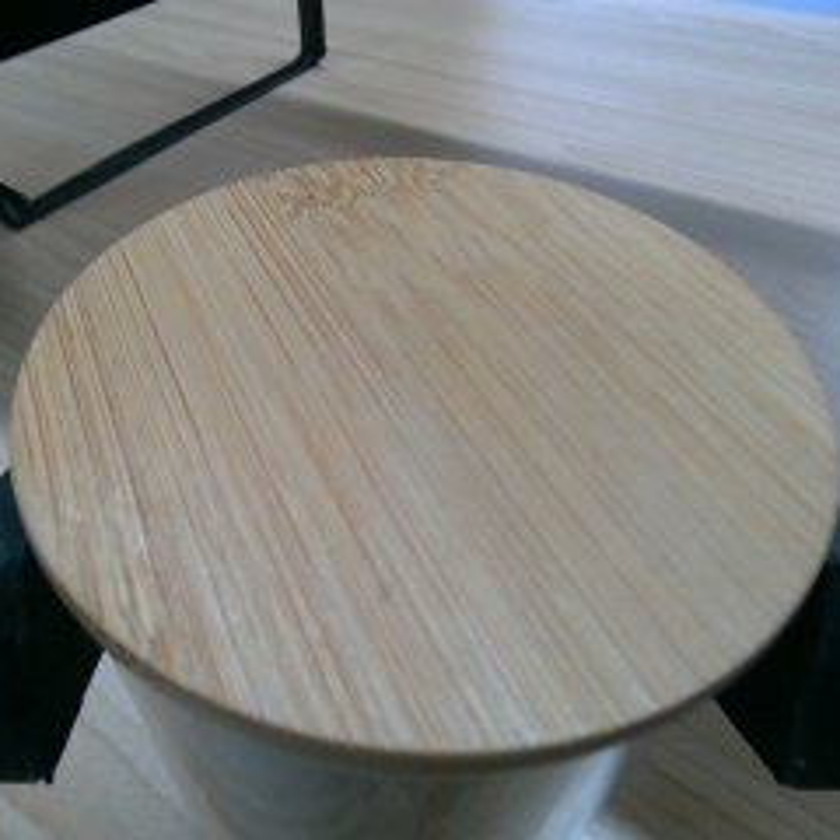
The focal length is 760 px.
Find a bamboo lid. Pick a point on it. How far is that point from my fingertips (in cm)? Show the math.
Where the fingertips would meet: pixel (372, 463), depth: about 11.2 cm
Bamboo lid: pixel (425, 449), depth: about 6.8 cm
Forward = object depth - fingertip depth = 6.8 - 11.2 = -4.4 cm
Right of the fingertips: about 0.1 cm
Down from the fingertips: about -0.4 cm
Straight-line distance = sqrt(forward^2 + right^2 + down^2) = sqrt((-4.4)^2 + 0.1^2 + (-0.4)^2) = 4.4 cm
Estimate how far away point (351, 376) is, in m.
0.075
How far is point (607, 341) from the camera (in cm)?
7.8
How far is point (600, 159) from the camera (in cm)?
30.5
